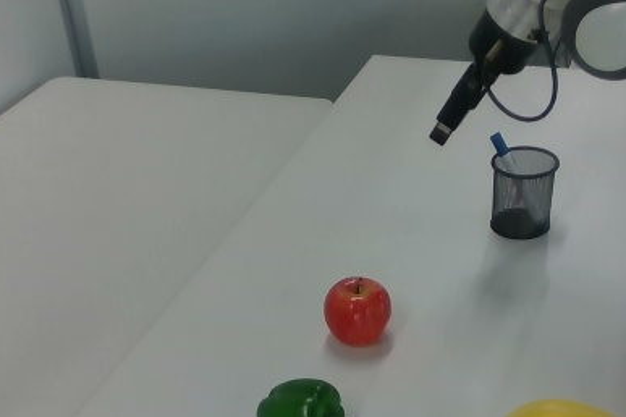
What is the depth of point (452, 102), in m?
1.134
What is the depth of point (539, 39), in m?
1.069
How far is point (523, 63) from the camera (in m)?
1.122
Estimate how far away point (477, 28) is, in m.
1.116
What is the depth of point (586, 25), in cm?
94.3
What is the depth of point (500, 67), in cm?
111.8
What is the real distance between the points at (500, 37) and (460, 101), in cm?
8.2
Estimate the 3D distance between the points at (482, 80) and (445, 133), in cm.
8.1
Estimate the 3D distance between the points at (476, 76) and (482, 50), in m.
0.032
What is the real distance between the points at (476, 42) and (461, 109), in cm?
7.5
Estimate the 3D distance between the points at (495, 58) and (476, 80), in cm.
3.3
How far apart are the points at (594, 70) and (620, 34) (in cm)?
4.9
